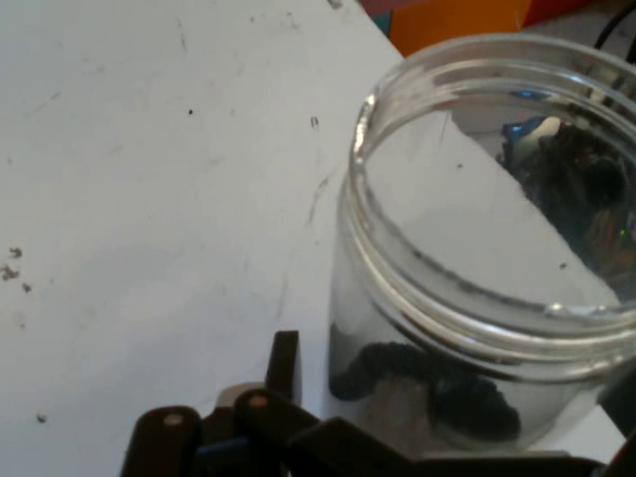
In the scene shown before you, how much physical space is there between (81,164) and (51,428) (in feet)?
0.450

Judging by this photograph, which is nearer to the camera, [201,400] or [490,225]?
[201,400]

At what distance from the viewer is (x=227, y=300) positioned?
0.989 feet

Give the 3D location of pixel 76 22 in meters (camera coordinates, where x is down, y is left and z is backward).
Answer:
(-0.131, 0.146, -0.400)

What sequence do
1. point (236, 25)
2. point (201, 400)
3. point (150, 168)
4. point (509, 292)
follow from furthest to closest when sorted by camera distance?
point (236, 25), point (150, 168), point (509, 292), point (201, 400)

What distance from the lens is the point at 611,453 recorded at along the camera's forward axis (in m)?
0.267

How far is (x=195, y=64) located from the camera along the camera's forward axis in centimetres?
38.3

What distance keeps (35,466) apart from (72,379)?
36mm

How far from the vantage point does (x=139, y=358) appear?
28.6 centimetres

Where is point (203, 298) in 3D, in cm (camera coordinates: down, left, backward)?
(2.7, 5.3, -30.2)

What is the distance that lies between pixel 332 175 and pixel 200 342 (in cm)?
11.1

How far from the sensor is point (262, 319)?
296 mm

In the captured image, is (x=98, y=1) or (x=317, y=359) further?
(x=98, y=1)

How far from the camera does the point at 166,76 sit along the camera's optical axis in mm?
377

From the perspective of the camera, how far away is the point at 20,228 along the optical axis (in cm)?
32.0

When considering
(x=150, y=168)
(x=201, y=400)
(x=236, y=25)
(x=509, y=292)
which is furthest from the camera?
(x=236, y=25)

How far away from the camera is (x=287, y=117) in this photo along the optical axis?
1.189 ft

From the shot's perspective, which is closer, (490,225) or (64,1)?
(490,225)

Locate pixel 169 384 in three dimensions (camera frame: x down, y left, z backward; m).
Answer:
(0.062, 0.063, -0.280)

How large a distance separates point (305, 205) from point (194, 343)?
89mm

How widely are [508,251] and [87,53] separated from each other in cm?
26.2

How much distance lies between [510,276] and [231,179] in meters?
0.146

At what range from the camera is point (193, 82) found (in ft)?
1.230
